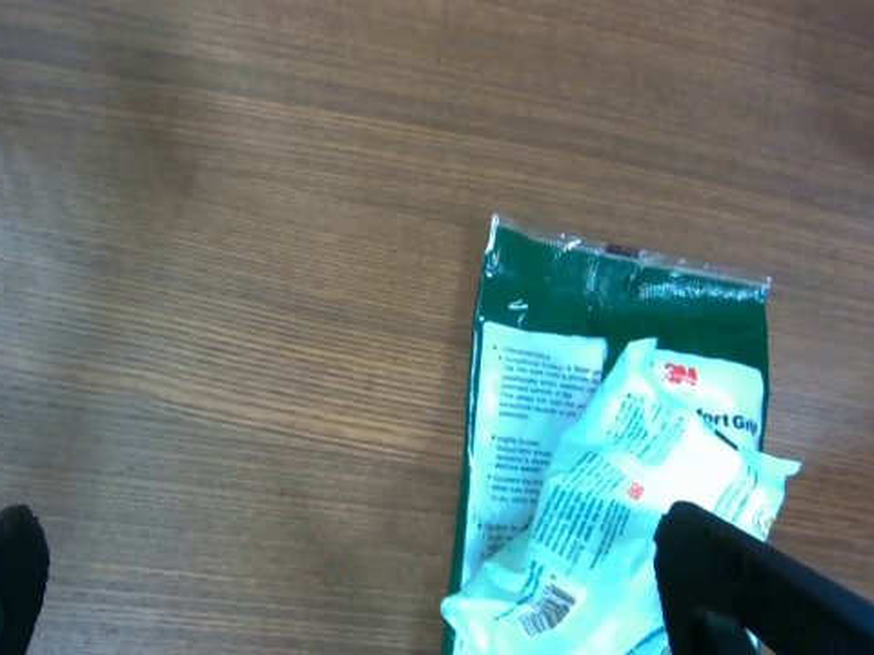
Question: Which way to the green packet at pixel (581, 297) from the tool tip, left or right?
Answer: Right.

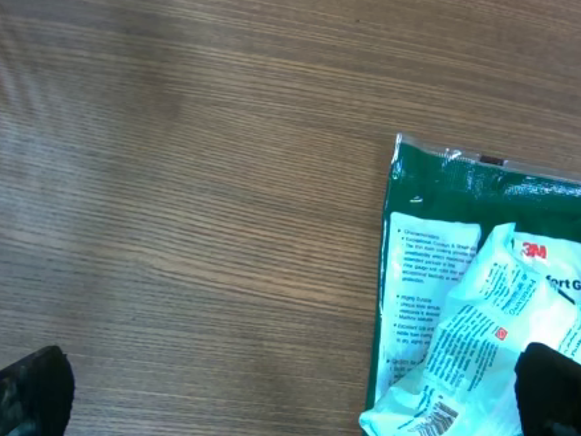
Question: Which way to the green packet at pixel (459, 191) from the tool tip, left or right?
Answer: Right.

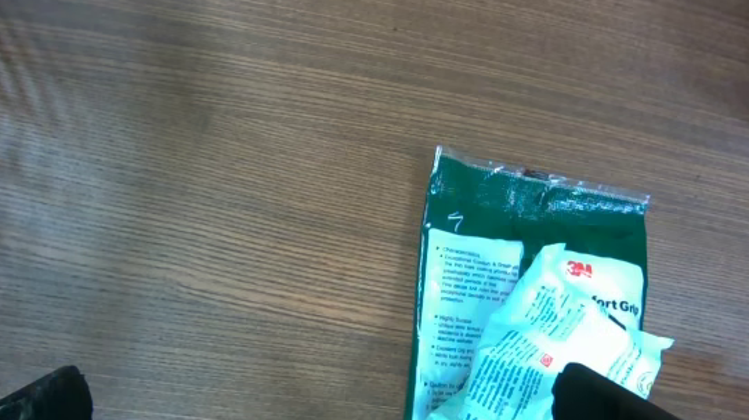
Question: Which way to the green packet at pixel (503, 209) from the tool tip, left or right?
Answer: Right.

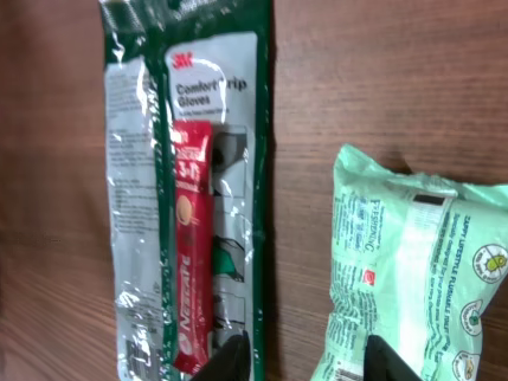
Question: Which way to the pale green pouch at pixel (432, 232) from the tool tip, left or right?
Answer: Right.

